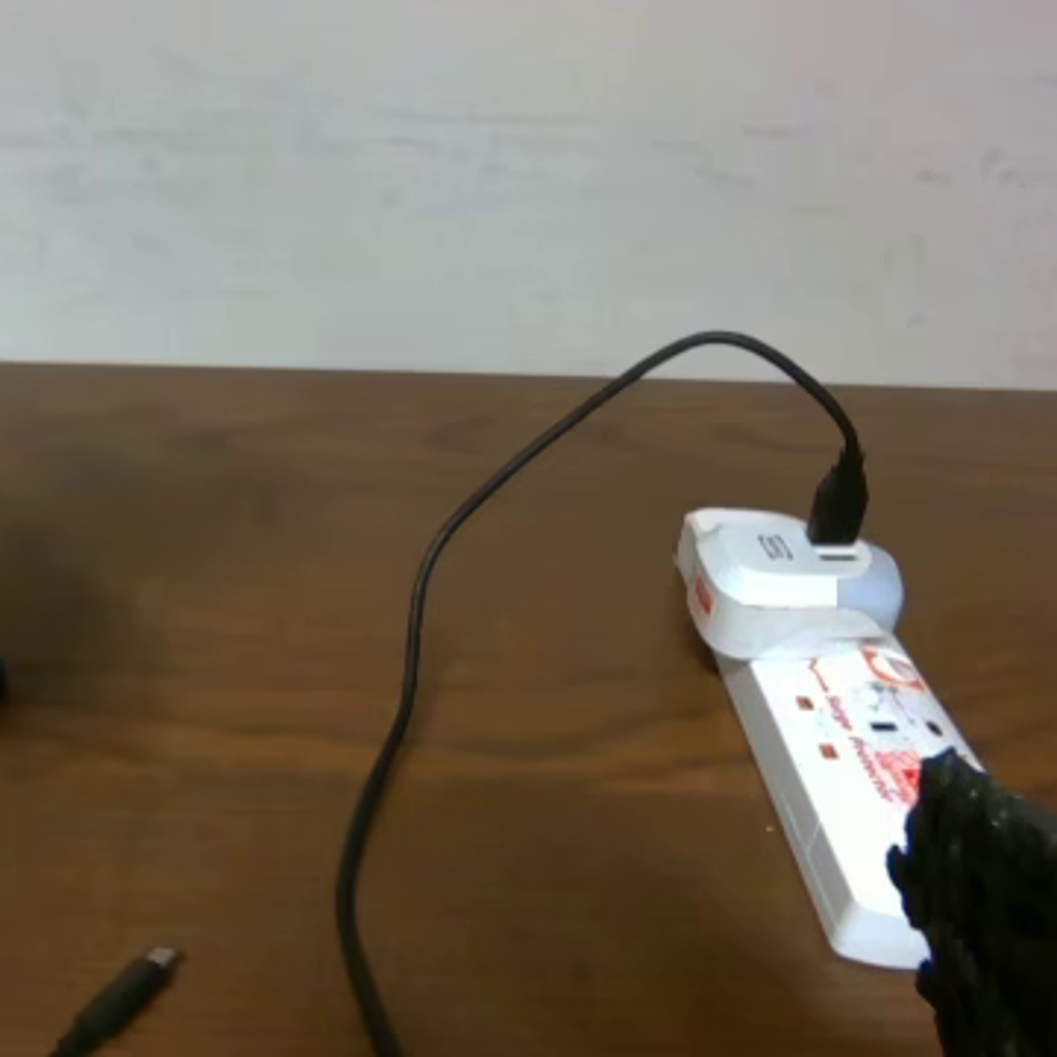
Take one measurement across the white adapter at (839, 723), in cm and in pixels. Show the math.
True span: about 6.3 cm
Opposite edges: (755, 759), (926, 687)
Span in the image = sqrt((926 - 755)^2 + (759 - 687)^2) = 186 px
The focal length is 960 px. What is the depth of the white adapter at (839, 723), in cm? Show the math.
Depth = focal length * true span / span in the image = 960 * 6.3 / 186 = 32.5 cm
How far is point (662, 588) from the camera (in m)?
0.41
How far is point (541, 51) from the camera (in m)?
0.51
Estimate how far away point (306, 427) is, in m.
0.55
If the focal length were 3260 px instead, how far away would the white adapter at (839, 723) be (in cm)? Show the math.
Depth = focal length * true span / span in the image = 3260 * 6.3 / 186 = 110.4 cm
